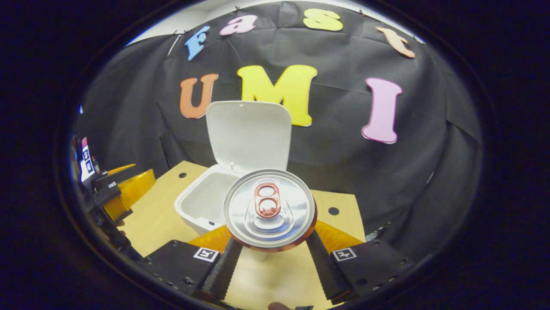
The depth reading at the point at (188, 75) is 555 mm.
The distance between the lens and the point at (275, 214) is 91 mm.
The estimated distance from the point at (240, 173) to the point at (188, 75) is 814 mm.
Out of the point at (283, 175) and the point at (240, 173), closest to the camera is the point at (283, 175).
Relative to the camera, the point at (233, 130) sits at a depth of 280 mm.
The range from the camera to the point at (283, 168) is 306 mm.
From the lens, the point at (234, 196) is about 103 mm away.
